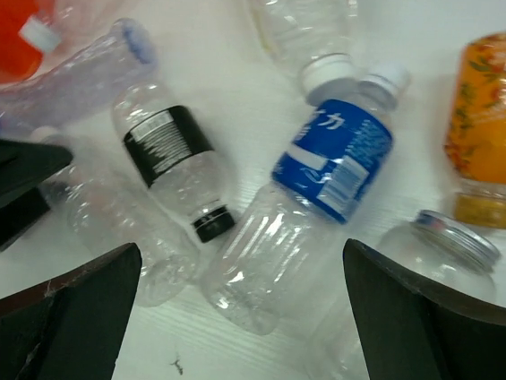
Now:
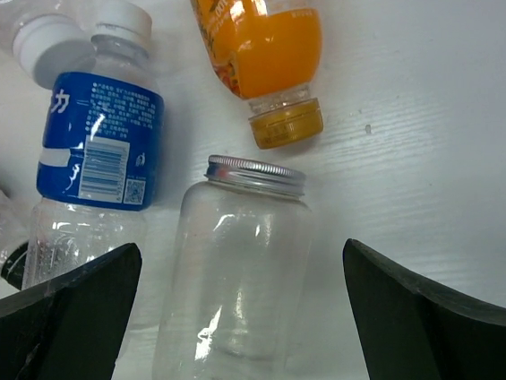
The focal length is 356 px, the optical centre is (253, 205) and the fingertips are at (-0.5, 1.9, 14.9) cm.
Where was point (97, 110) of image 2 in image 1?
[359, 140]
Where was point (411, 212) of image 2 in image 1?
out of view
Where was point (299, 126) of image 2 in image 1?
[503, 218]
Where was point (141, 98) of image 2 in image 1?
[388, 142]
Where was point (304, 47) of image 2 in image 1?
out of view
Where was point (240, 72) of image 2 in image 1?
[483, 158]
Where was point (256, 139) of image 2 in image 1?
[458, 211]
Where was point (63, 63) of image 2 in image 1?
[332, 91]
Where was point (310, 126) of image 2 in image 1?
out of view
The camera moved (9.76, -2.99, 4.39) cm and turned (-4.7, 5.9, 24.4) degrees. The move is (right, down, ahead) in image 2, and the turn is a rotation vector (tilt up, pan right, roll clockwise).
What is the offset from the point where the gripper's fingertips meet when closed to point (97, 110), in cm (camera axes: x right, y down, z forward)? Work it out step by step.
Same point in image 1: (359, 140)
Lens distortion: small
Without the rotation = (359, 140) rotated by (4.7, -5.9, -24.4) degrees = (281, 81)
Shift in x = 281 - 97 = 184 px
Pixels from centre = 281 - 253 = 28 px
Depth = (focal length * move right - pixels from centre * move ahead) / shift = (356 * 9.76 - 28 * 4.39) / 184 = (3474.56 - 122.92) / 184 = 3351.64 / 184 = 18.2 cm
Right of the camera = (x - centre x) * depth / focal length = (97 - 253) * 18.2 / 356 = -8.0 cm
Down from the camera = (y - centre y) * depth / focal length = (110 - 205) * 18.2 / 356 = -4.9 cm
From the fingertips = (right, down, depth) - fingertips = (-8.0, -4.9, 18.2) - (-0.5, 1.9, 14.9) = (-7.5, -6.8, 3.3) cm
Between the fingers? no
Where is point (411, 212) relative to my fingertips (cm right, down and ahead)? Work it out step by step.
Same point in image 1: out of view, so can't triangulate
Estimated depth ≈ 21.0 cm
Right of the camera = (x - centre x) * depth / focal length = (411 - 253) * 21.0 / 356 = 9.3 cm
Down from the camera = (y - centre y) * depth / focal length = (212 - 205) * 21.0 / 356 = 0.4 cm
From the fingertips = (right, down, depth) - fingertips = (9.3, 0.4, 21.0) - (-0.5, 1.9, 14.9) = (9.8, -1.5, 6.1) cm
Between the fingers? no
